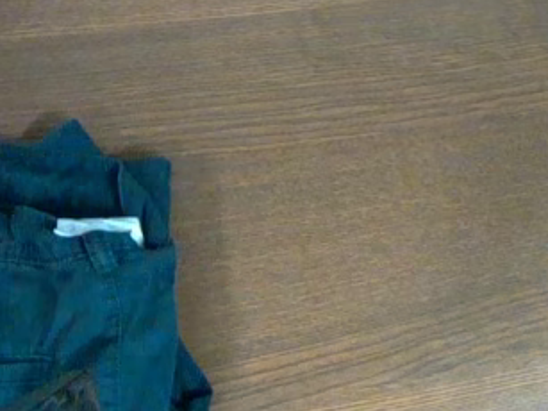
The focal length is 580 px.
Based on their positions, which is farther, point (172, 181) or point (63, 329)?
point (172, 181)

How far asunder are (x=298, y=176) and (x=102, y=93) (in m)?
0.15

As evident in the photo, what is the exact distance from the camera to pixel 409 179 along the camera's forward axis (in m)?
0.40

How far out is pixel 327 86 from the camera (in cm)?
42.0

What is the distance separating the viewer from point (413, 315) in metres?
0.38

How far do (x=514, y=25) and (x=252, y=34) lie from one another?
7.90 inches

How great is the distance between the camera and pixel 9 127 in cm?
42.7

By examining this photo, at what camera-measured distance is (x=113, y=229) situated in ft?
1.15

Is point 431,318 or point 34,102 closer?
point 431,318

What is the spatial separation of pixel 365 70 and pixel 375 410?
0.24 metres

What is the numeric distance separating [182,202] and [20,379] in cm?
13.7

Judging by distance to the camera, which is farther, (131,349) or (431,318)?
(431,318)

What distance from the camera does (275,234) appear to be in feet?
1.31

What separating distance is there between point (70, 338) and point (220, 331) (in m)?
0.09

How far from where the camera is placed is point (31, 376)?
357 millimetres

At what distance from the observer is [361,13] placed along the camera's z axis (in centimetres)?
43.1

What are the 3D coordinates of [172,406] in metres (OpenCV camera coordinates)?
(-0.057, 0.118, 0.360)

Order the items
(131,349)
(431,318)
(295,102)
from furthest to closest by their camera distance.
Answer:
1. (295,102)
2. (431,318)
3. (131,349)

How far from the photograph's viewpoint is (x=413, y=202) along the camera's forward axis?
396 millimetres

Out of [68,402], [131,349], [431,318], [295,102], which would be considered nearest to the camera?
[68,402]

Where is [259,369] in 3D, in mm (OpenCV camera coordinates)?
(-7, 104, 380)

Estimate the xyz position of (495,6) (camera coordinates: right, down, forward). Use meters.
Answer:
(0.171, -0.156, 0.425)

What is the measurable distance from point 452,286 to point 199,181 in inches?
7.35
